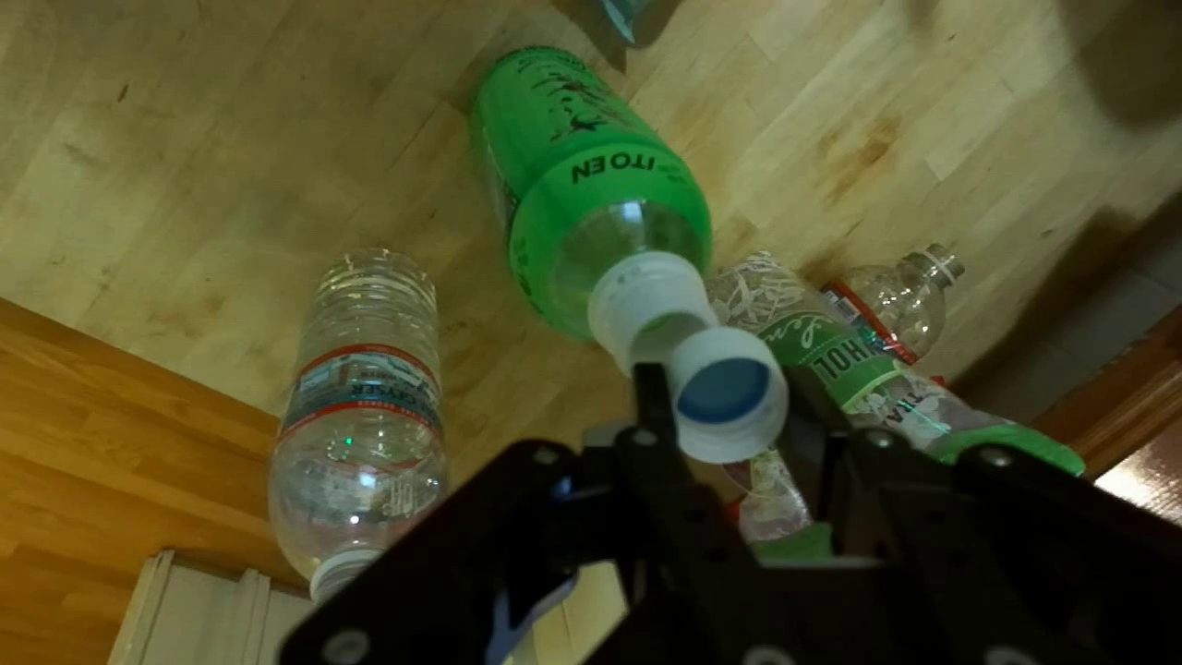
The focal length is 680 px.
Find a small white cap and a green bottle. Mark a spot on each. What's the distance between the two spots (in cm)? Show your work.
Small white cap: pixel (334, 569), depth: about 20.5 cm
Green bottle: pixel (593, 187), depth: about 18.7 cm
Offset in the image plane: about 13.6 cm
Depth offset = 20.5 - 18.7 = 1.8 cm
Total distance = sqrt(offset in the image plane^2 + depth offset^2) = sqrt(13.6^2 + 1.8^2) = 13.7 cm
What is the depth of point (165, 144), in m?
0.300
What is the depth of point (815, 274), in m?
0.428
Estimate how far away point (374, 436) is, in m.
0.233
